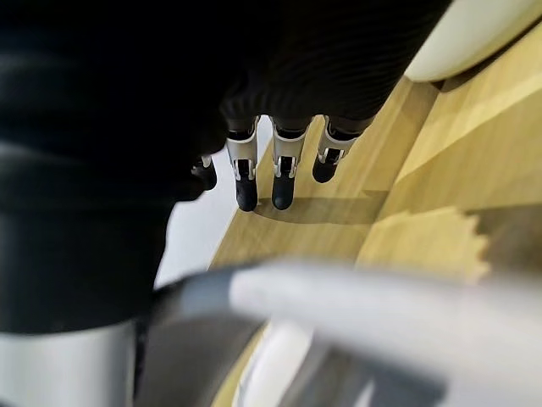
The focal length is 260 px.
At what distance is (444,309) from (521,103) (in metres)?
0.099

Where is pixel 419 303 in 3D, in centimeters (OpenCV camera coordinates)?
(5.7, 3.3, 9.3)

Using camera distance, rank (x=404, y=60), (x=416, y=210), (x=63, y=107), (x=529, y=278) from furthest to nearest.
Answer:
(x=416, y=210), (x=529, y=278), (x=404, y=60), (x=63, y=107)

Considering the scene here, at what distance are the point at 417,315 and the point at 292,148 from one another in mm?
89

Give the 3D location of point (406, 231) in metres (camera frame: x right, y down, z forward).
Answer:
(0.079, 0.010, 0.142)

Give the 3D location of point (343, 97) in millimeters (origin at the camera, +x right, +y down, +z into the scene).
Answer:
(22, -32, 70)

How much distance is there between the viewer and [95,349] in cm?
6.2

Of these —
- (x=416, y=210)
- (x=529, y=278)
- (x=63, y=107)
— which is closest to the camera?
(x=63, y=107)

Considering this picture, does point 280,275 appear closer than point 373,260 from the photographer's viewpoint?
Yes

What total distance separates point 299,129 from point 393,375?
4.66 inches

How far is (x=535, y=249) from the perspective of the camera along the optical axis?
7.6cm

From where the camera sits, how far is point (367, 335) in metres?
0.076

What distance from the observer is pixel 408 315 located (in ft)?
0.305

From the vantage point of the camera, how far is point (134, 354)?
6.4cm

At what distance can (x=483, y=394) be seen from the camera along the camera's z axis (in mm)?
83

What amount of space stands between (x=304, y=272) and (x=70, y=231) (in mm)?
62

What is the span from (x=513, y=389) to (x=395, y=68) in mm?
100

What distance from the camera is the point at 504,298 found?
87mm

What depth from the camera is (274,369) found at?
155mm

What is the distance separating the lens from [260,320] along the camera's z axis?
79mm

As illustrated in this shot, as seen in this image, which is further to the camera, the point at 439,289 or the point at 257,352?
the point at 257,352

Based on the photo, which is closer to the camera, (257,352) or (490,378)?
(490,378)

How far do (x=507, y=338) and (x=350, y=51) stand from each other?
0.095 metres
